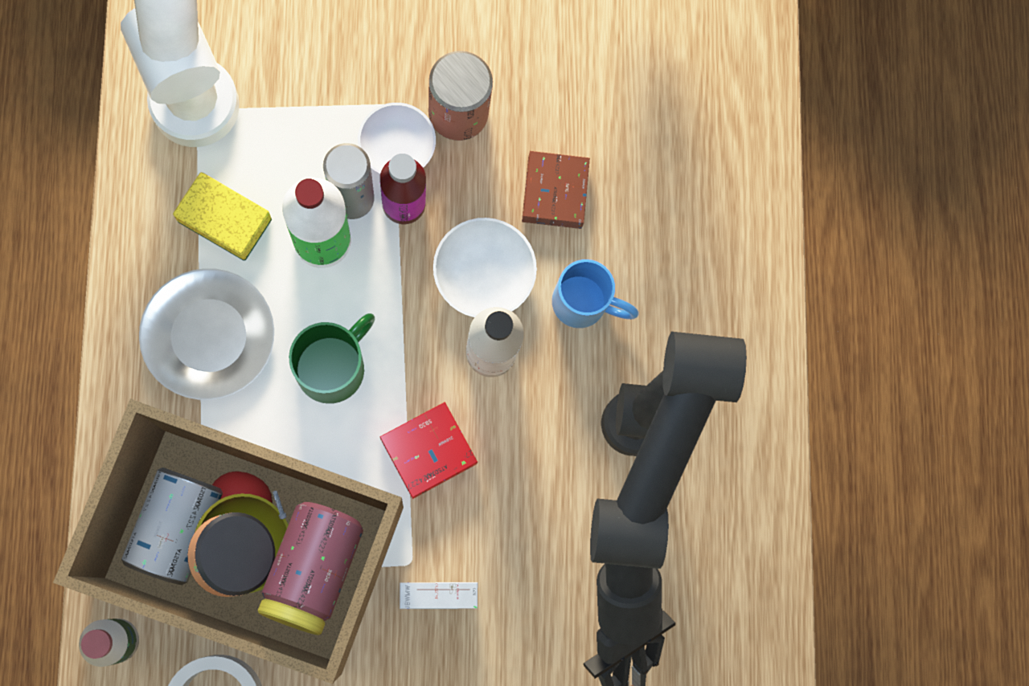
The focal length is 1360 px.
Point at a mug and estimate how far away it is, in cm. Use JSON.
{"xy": [330, 360], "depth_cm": 160.3}
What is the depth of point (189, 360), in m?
1.591
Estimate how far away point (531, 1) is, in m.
1.710
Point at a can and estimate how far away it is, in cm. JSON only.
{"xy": [168, 525], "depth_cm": 143.4}
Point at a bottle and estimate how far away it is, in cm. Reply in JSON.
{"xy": [317, 222], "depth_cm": 147.2}
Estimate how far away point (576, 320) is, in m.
1.598
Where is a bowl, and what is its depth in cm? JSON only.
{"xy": [396, 134], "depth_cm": 165.9}
